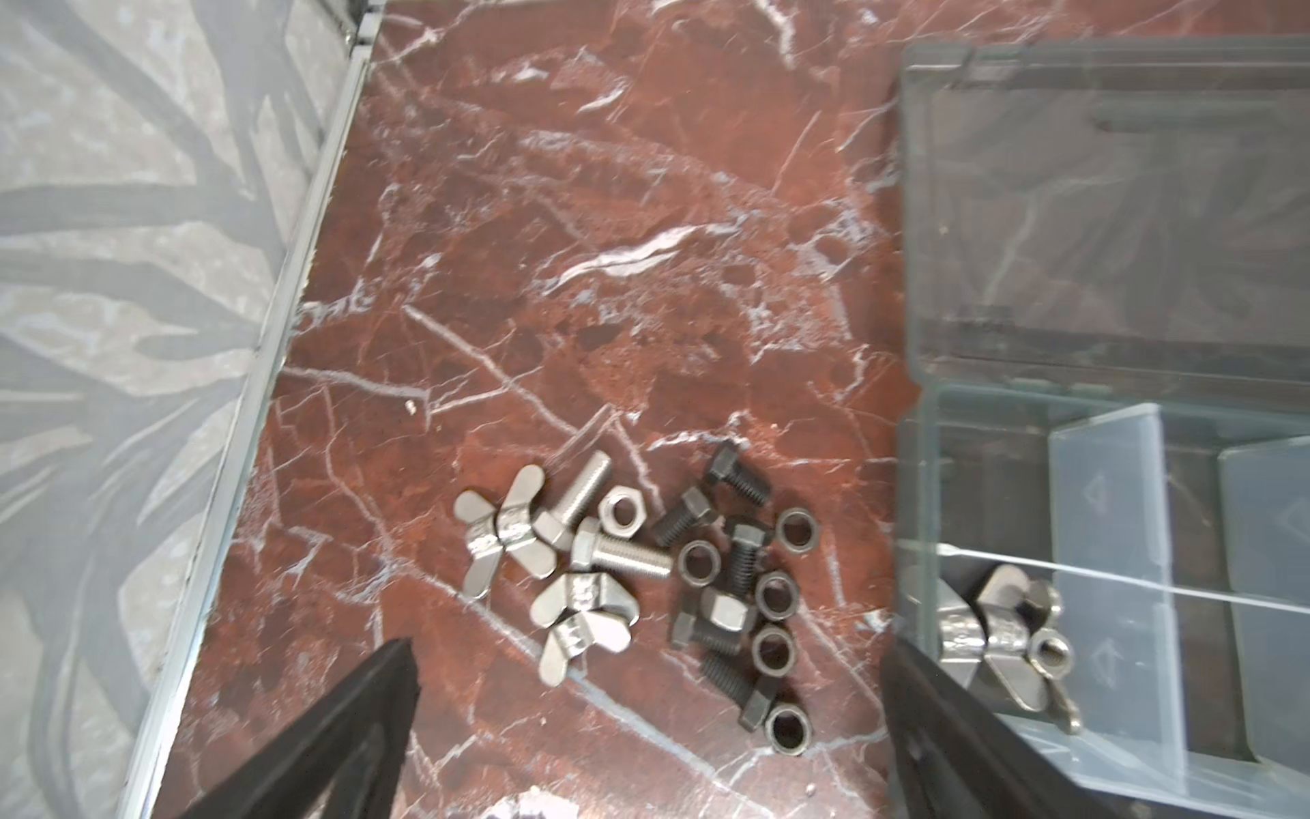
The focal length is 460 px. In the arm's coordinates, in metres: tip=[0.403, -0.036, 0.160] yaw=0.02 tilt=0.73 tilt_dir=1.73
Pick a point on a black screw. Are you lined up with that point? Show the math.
Black screw: at (725, 467)
Where the gripper would land, going straight down: (683, 591)
Gap right in the image ≈ 0.023 m
Gap up in the image ≈ 0.057 m
Image right, in the arm's axes = (cos(yaw), sin(yaw)) = (cos(0.02), sin(0.02)) = (1.000, 0.020)
Image up, in the arm's axes = (-sin(yaw), cos(yaw)) = (-0.020, 1.000)
Move = gap right × image right + gap up × image up = 0.023 × (1.000, 0.020) + 0.057 × (-0.020, 1.000) = (0.022, 0.057) m
New position = tip + move = (0.403, -0.036) + (0.022, 0.057) = (0.425, 0.021) m
Distance to move = √(0.022² + 0.057²) = 0.061 m
Lined up (within 0.02 m)? 0.061 ≥ 0.02, so no
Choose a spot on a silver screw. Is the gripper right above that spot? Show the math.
Silver screw: at (602, 550)
Where the gripper would land, going straight down: (683, 591)
Gap right in the image ≈ -0.040 m
Gap up in the image ≈ 0.020 m
Image right, in the arm's axes = (cos(yaw), sin(yaw)) = (cos(0.02), sin(0.02)) = (1.000, 0.020)
Image up, in the arm's axes = (-sin(yaw), cos(yaw)) = (-0.020, 1.000)
Move = gap right × image right + gap up × image up = -0.040 × (1.000, 0.020) + 0.020 × (-0.020, 1.000) = (-0.040, 0.019) m
New position = tip + move = (0.403, -0.036) + (-0.040, 0.019) = (0.363, -0.017) m
Distance to move = √((-0.040)² + 0.019²) = 0.044 m
Lined up (within 0.02 m)? 0.044 ≥ 0.02, so no
